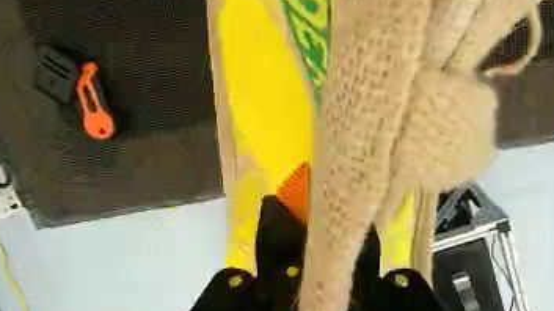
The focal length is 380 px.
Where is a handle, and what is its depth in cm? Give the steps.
Position in the image: (98, 120)
Endpoints: (81, 66), (103, 138)
Span in pixels = √((103 - 81)² + (138 - 66)²) = 75 px
Real span ≈ 9.8 cm
Depth = focal length × real span / span in pixels = 380 × 9.8 / 75 = 49.7 cm
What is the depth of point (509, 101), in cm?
51.0
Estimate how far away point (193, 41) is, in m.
0.48
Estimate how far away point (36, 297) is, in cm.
141.8
